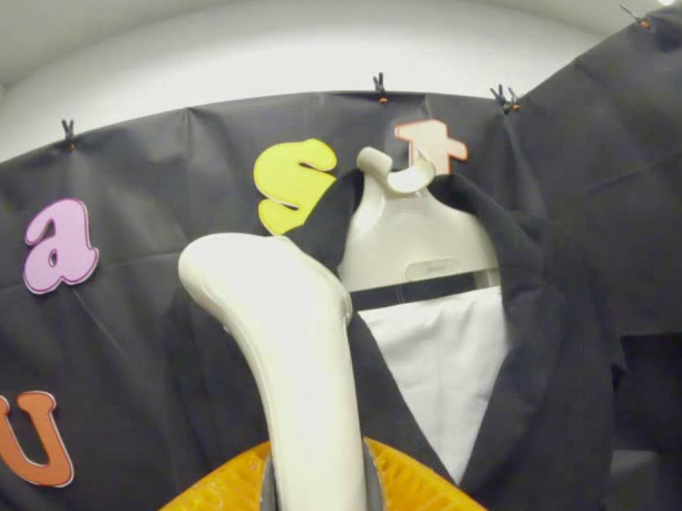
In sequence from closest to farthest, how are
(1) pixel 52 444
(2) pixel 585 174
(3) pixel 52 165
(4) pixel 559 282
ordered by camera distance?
(4) pixel 559 282 → (1) pixel 52 444 → (3) pixel 52 165 → (2) pixel 585 174

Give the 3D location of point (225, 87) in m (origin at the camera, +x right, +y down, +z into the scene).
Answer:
(-0.272, -0.486, 0.759)

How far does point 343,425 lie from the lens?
110 millimetres

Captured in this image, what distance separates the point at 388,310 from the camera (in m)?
0.252

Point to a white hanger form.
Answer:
(415,227)

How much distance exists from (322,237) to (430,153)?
27.42 inches

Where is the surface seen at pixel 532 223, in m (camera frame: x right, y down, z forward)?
(0.184, -0.041, 0.312)

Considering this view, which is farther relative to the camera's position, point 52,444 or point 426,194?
point 52,444

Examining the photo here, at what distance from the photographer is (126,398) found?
541 millimetres

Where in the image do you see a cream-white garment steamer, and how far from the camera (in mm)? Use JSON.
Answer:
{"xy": [300, 372], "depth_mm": 120}

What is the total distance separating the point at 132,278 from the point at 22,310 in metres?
0.290

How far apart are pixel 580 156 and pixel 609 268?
317mm

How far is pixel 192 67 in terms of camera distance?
75.5cm

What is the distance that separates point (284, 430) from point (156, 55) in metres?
1.086

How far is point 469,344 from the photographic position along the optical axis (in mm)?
248

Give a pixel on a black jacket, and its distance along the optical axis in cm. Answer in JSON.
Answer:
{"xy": [548, 383], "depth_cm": 22.6}

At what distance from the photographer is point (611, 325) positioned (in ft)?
2.067

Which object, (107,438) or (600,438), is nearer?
(600,438)

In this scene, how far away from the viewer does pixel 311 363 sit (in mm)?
122

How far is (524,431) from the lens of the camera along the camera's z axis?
20.6 cm

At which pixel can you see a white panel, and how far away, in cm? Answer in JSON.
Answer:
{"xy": [450, 361], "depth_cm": 24.2}
